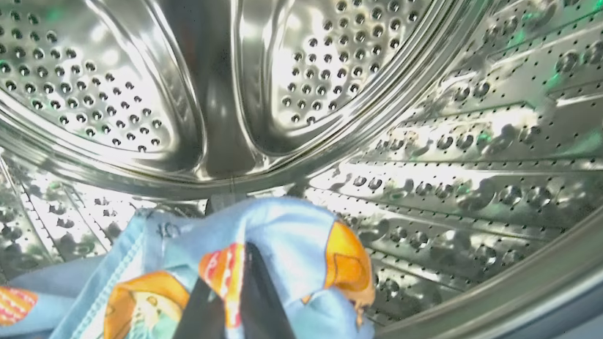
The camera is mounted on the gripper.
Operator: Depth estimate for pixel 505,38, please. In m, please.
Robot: 0.290
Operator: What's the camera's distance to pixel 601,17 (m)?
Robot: 0.230
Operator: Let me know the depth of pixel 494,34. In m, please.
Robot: 0.299
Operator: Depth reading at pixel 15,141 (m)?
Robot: 0.311
